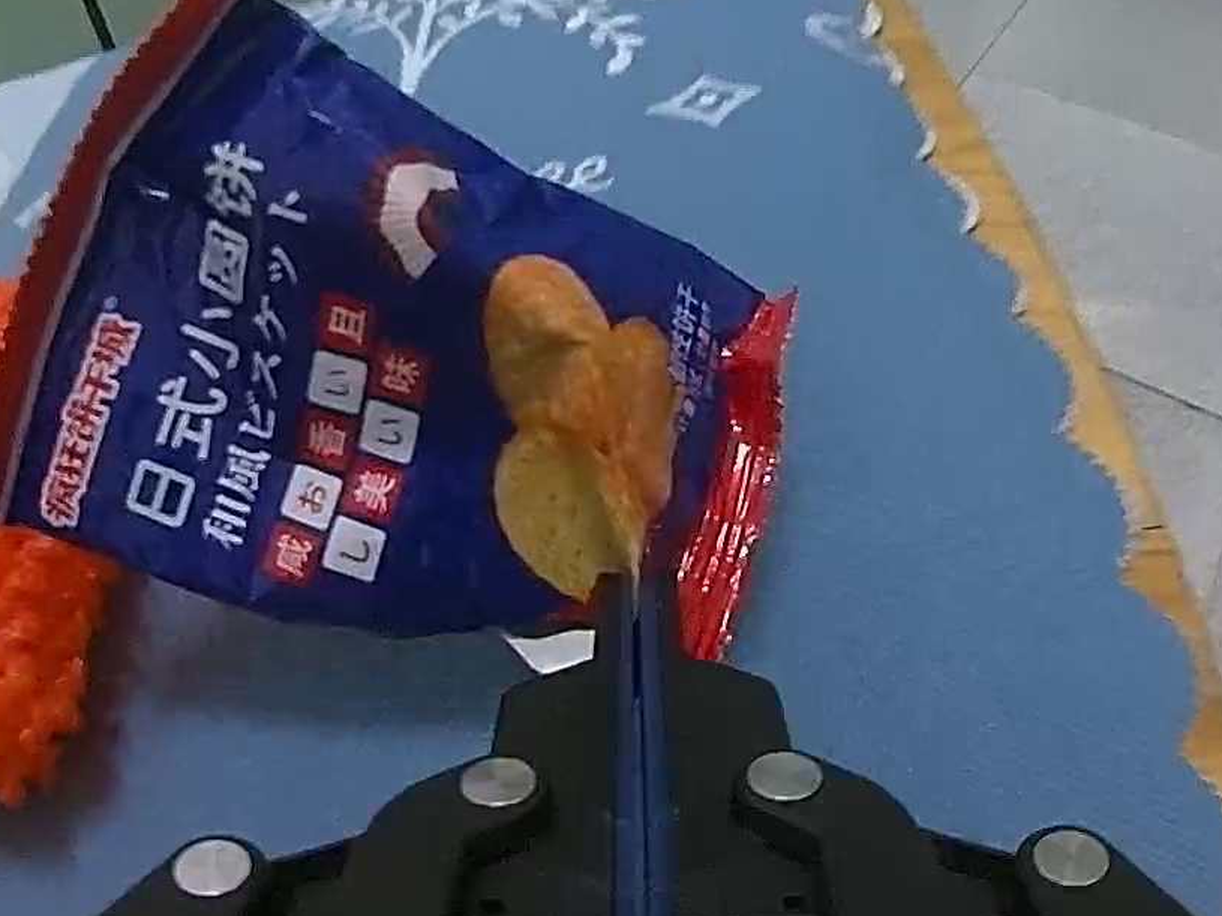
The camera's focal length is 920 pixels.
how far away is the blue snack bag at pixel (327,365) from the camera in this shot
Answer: From the lens, the blue snack bag at pixel (327,365) is about 12.6 cm away.
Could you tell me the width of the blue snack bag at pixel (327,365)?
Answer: The real-world width of the blue snack bag at pixel (327,365) is close to 7.4 cm.
